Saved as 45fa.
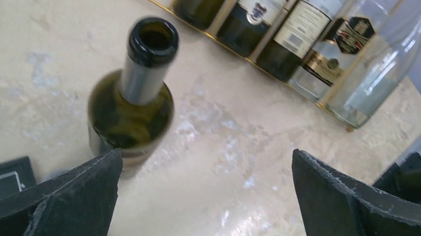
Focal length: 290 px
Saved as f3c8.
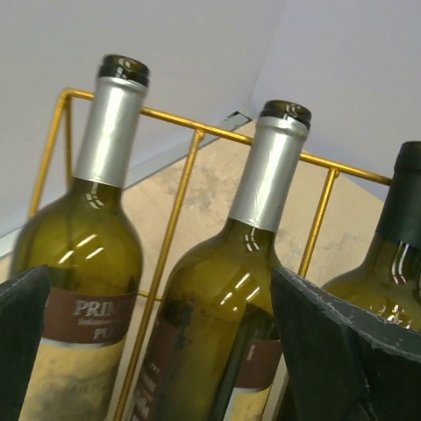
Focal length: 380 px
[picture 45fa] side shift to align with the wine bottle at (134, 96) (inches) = left 2.1
